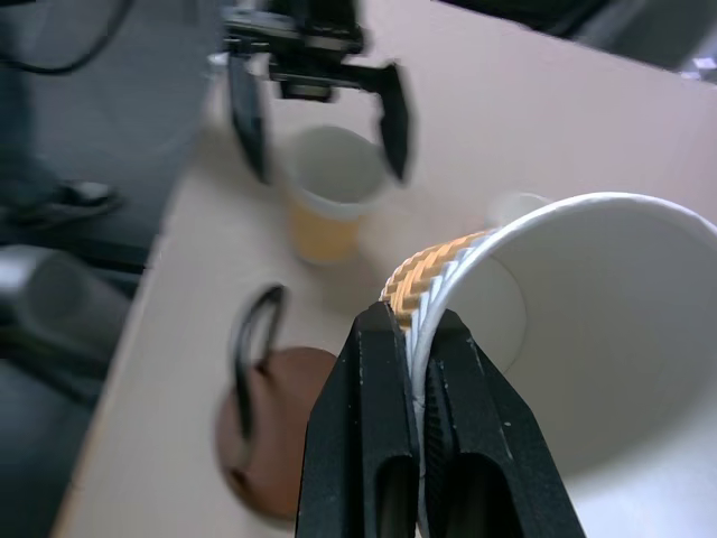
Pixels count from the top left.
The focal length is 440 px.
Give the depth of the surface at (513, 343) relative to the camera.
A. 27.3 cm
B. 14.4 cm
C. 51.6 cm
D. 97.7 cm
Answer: B. 14.4 cm
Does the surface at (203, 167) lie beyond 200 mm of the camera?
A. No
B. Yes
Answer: B. Yes
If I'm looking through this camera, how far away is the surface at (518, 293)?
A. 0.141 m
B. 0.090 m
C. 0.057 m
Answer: A. 0.141 m
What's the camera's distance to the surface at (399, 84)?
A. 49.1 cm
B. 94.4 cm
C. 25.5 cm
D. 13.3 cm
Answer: C. 25.5 cm
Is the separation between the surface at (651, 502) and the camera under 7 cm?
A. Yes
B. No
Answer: B. No
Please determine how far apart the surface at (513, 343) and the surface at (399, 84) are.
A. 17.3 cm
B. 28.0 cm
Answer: A. 17.3 cm
